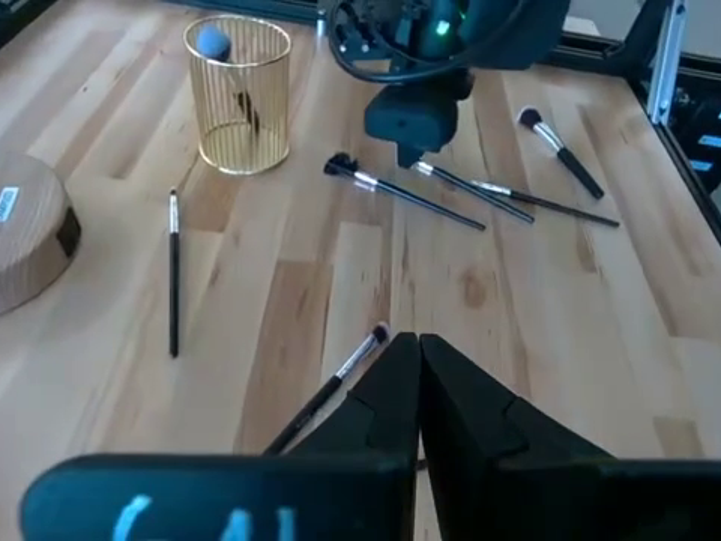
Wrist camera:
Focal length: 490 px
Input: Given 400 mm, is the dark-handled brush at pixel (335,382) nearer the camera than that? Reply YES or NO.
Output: YES.
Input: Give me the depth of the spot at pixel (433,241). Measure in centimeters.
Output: 40.7 cm.
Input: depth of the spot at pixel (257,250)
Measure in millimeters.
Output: 378 mm.
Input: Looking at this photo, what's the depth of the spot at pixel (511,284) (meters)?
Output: 0.385 m.
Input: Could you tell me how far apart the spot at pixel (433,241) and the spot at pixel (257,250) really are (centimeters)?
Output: 14.3 cm.
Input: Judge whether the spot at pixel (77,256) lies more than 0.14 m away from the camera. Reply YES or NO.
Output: YES.
